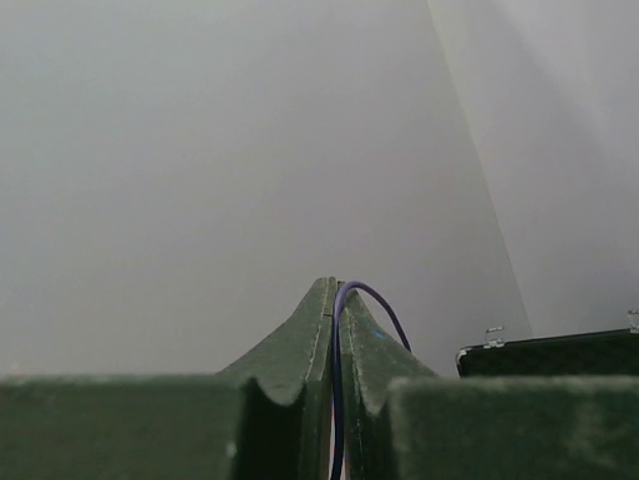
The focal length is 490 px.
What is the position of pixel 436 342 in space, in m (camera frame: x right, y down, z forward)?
(0.183, 0.159, 0.758)

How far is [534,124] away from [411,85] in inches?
7.36

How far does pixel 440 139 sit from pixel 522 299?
0.33m

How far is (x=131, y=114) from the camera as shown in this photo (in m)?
0.54

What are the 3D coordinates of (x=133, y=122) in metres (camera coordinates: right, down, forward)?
(-0.204, -0.129, 0.543)

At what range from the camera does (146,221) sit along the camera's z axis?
21.59 inches

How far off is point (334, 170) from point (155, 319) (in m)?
0.30

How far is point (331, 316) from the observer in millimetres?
110

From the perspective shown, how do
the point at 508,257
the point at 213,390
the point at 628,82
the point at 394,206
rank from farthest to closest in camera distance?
the point at 508,257 → the point at 394,206 → the point at 628,82 → the point at 213,390

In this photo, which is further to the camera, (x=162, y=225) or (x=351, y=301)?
(x=162, y=225)

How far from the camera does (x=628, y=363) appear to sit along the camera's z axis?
578mm

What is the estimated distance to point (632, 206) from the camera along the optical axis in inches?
23.32

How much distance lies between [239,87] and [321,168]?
5.77 inches

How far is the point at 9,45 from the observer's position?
490mm

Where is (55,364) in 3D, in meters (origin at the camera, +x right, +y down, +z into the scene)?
(-0.268, 0.126, 0.506)

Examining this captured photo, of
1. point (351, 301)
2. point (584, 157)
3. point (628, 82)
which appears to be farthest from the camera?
point (584, 157)

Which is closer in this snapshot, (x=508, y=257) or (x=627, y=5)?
(x=627, y=5)

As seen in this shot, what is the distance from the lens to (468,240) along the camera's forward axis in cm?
78.7

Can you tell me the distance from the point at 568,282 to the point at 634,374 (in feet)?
0.64

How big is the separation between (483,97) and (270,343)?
28.57 inches

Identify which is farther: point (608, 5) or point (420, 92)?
point (420, 92)

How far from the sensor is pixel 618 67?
0.52 m

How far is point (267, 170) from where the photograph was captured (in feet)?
2.02
